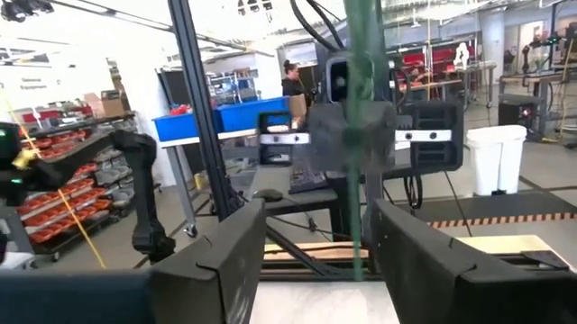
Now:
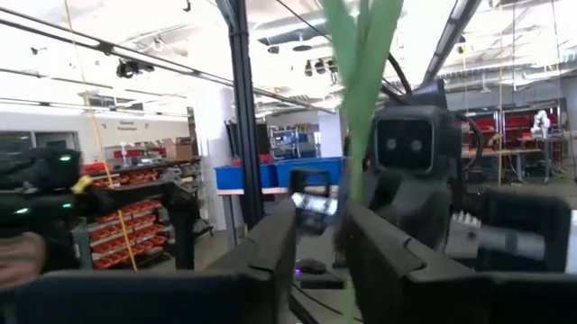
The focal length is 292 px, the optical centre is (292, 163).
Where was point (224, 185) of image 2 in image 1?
[167, 137]
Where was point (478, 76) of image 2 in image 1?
[409, 10]
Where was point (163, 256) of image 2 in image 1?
[111, 219]
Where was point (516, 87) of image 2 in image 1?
[441, 21]
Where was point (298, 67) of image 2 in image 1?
[230, 5]
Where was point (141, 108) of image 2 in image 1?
[45, 60]
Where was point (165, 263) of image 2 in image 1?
[114, 226]
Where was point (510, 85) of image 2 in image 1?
[437, 20]
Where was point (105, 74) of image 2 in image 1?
out of view
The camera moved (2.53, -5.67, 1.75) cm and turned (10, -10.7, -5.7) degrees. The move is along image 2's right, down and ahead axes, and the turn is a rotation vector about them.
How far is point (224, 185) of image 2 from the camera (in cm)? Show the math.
Match in image 1: (167, 137)
Lens distortion: small
With the camera's turn undone = (167, 137) rotated by (-10, 10.7, 5.7) degrees = (228, 179)
Shift in y = 179 − 185 = -6 px, too small to triangulate
Depth ≈ 260.4 cm
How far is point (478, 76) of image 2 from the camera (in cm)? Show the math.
Match in image 1: (409, 10)
Lens distortion: small
With the camera's turn undone = (409, 10) rotated by (-10, 10.7, 5.7) degrees = (480, 74)
Shift in x = 480 − 478 = 2 px, too small to triangulate
Depth ≈ 481.8 cm
